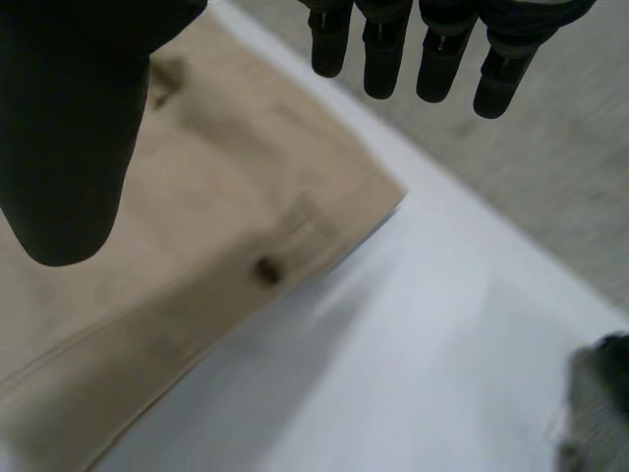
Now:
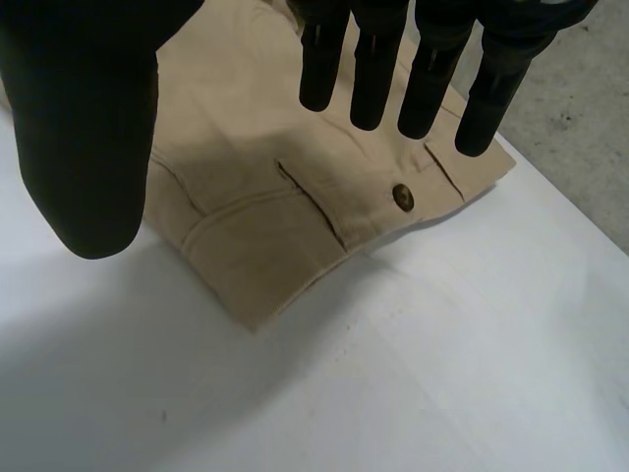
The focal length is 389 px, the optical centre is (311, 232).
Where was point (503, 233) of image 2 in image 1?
[398, 270]
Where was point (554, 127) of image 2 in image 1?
[456, 135]
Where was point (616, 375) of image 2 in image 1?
[512, 393]
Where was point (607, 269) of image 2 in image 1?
[515, 271]
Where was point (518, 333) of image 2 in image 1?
[406, 384]
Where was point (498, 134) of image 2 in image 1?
[408, 146]
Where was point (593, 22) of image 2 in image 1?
[470, 35]
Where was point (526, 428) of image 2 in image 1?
out of view
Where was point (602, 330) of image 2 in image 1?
[502, 347]
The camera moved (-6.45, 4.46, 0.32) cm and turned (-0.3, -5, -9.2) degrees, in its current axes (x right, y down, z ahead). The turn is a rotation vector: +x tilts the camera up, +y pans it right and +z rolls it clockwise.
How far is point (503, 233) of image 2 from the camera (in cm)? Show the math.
In image 1: (398, 270)
Lens distortion: small
Corrected for the turn = (398, 270) rotated by (0.3, 5, 9.2) degrees = (427, 285)
Parallax in x = 427 - 503 = -76 px
Pixels from centre = 427 - 311 = 116 px
Depth = (focal length * move right - pixels from centre * move ahead) / parallax = (389 * (-6.45) - 116 * 0.32) / (-76) = (-2509.05 - 37.12) / (-76) = -2546.17 / (-76) = 33.5 cm
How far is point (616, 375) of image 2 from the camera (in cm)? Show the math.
In image 1: (512, 393)
Lens distortion: small
Corrected for the turn = (512, 393) rotated by (0.3, 5, 9.2) degrees = (526, 432)
Parallax in x = 526 - 616 = -90 px
Pixels from centre = 526 - 311 = 215 px
Depth = (focal length * move right - pixels from centre * move ahead) / parallax = (389 * (-6.45) - 215 * 0.32) / (-90) = (-2509.05 - 68.8) / (-90) = -2577.85 / (-90) = 28.6 cm
